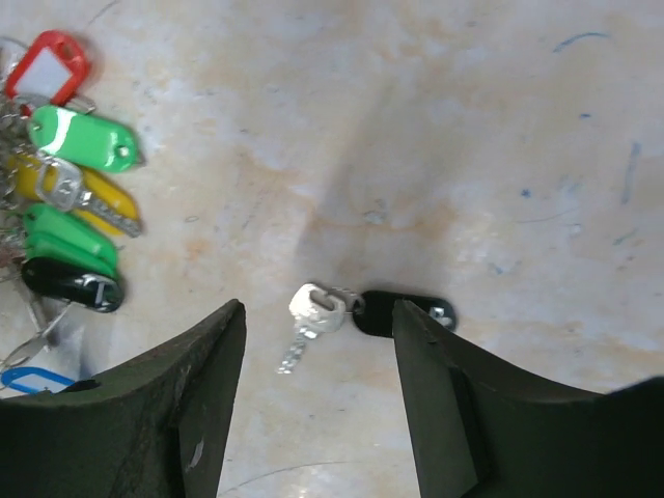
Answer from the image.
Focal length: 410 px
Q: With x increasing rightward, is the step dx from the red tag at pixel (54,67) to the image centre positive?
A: yes
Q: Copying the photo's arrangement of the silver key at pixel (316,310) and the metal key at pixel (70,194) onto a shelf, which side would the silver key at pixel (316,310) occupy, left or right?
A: right
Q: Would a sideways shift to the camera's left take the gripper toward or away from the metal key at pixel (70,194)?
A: toward
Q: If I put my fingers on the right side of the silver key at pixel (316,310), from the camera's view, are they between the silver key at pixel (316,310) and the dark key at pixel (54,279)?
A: no
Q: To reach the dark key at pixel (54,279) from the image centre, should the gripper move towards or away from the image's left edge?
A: towards
